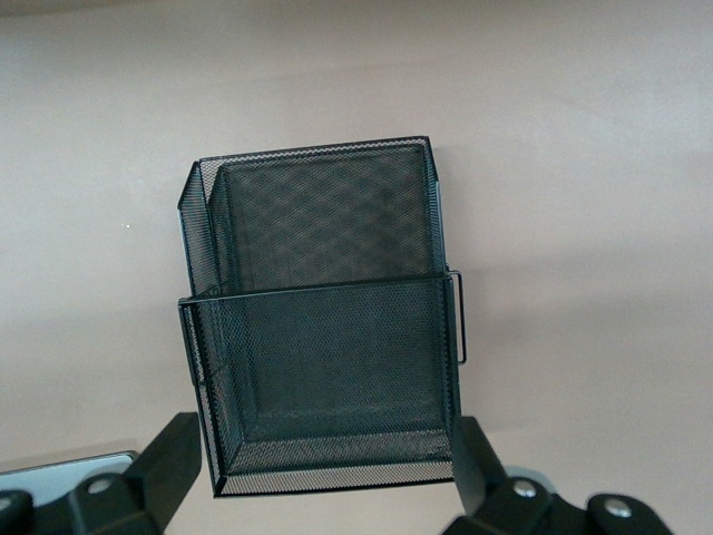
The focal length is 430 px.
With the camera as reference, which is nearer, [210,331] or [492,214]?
[210,331]

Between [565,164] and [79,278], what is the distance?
24.52 inches

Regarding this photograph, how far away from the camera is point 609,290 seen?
53.4cm

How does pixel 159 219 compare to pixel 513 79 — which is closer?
pixel 513 79

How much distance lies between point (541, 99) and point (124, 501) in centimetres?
54.7

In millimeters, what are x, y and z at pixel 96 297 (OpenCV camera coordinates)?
(-340, 36, 553)

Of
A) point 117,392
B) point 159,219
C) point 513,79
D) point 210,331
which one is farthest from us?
point 117,392

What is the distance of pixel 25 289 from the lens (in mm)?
554

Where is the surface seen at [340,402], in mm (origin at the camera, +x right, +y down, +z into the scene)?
(-24, 172, 556)

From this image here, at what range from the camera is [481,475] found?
0.377 ft

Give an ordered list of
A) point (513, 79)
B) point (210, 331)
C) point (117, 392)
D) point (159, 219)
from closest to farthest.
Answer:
point (210, 331)
point (513, 79)
point (159, 219)
point (117, 392)

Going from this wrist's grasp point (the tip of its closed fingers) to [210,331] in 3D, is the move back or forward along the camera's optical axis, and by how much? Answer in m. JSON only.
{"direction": "forward", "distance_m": 0.273}

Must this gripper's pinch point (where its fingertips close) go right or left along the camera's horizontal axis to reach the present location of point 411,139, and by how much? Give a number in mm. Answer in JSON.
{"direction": "right", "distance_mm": 68}

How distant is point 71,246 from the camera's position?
0.544 meters

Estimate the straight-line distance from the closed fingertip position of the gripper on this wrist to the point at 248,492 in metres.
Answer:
0.315

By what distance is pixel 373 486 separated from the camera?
1.357 feet

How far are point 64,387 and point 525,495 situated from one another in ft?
2.135

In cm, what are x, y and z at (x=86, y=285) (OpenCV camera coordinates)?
(-35.2, 2.1, 55.1)

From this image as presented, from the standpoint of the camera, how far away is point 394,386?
0.551 meters

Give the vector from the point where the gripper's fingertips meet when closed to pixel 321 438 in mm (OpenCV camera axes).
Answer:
(-34, 140, 344)

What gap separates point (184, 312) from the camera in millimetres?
396

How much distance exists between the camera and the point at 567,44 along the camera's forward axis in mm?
494

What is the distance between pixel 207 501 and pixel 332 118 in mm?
536

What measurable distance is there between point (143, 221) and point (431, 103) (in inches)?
15.06

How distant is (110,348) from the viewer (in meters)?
0.563

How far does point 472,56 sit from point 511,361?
0.375 m
